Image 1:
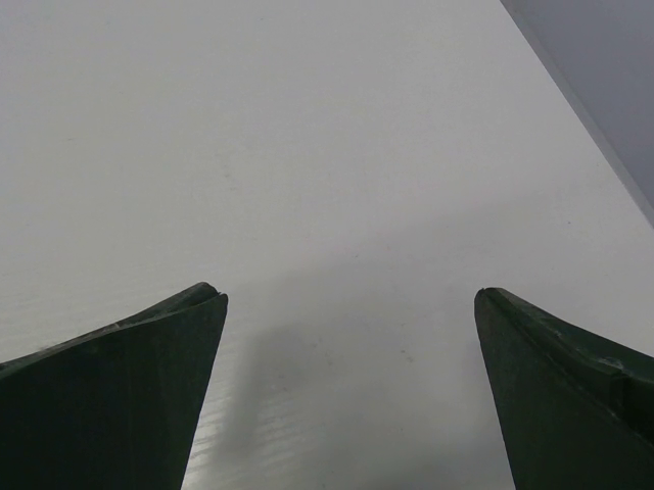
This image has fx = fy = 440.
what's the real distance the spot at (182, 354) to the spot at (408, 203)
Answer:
Somewhere around 14.8 cm.
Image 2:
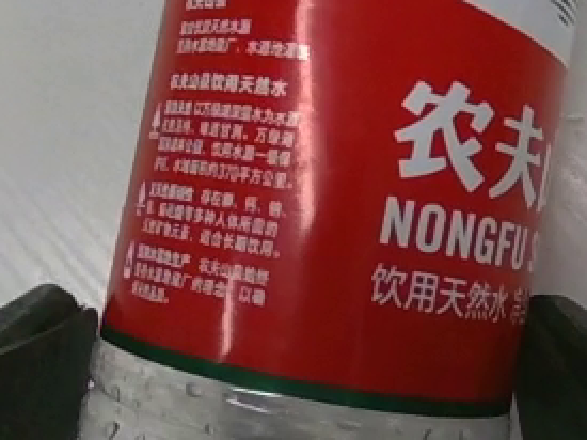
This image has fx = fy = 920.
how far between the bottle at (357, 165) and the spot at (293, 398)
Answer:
Just about 3.0 cm.
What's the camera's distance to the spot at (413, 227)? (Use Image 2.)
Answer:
11.5 cm from the camera.
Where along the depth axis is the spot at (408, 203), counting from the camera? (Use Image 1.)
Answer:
23.2 cm, roughly.
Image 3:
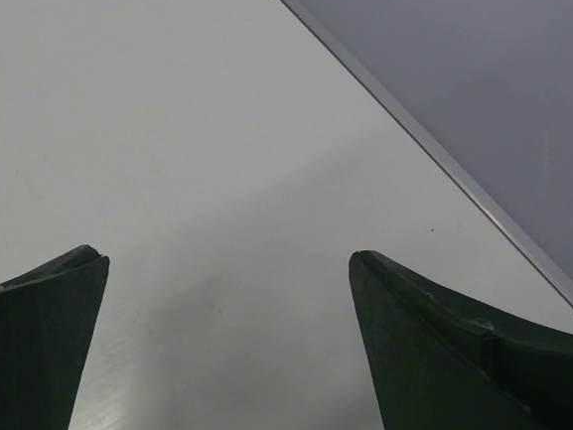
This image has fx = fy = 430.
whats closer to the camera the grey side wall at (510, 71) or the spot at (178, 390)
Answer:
Closer: the spot at (178, 390)
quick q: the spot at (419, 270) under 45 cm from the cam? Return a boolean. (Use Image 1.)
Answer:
true
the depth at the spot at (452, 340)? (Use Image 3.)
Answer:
That's 8.6 cm.
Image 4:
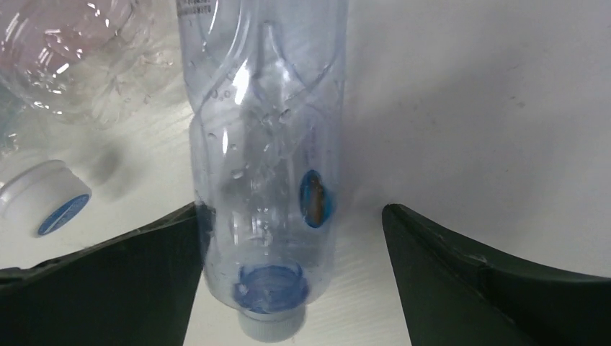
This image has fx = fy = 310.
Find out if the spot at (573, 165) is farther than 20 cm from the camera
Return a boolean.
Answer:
false
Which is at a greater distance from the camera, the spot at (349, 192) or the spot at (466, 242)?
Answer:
It's the spot at (349, 192).
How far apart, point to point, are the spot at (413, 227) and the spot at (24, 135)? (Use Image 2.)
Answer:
That's roughly 10.8 cm.
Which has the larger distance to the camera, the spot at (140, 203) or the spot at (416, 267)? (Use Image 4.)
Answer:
The spot at (140, 203) sits farther back.
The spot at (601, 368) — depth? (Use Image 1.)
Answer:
The spot at (601, 368) sits about 7.6 cm away.
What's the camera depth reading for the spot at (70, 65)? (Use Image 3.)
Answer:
Roughly 27.4 cm.
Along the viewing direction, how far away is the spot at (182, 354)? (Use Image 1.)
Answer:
It's 11.9 cm away.
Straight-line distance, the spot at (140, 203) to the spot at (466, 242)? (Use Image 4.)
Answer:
Somewhere around 16.1 cm.
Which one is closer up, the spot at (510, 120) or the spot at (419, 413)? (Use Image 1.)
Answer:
It looks like the spot at (419, 413) is nearer.
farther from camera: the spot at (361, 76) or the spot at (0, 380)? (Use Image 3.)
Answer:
Farther: the spot at (361, 76)
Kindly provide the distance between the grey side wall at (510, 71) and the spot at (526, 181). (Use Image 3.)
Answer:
Looks like 6.3 cm.
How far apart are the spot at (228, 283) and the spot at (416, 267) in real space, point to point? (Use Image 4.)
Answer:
~7.0 cm
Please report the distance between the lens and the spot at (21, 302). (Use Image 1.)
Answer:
Approximately 20.0 cm.
